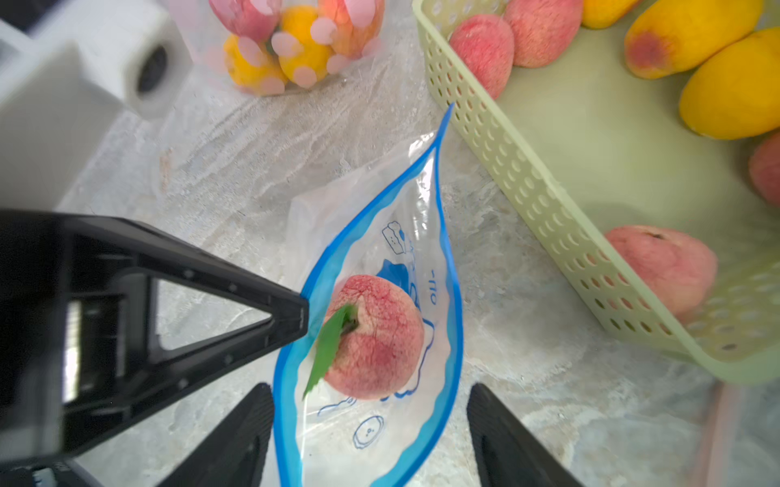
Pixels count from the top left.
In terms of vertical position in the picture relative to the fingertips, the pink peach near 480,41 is further up.
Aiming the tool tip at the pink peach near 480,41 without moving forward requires 3.4in to the right and 5.0in up.
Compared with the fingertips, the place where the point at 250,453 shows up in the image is lower.
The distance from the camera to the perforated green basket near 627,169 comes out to 9.1in.
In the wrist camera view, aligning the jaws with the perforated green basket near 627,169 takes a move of 8.4in to the right and 1.4in up.
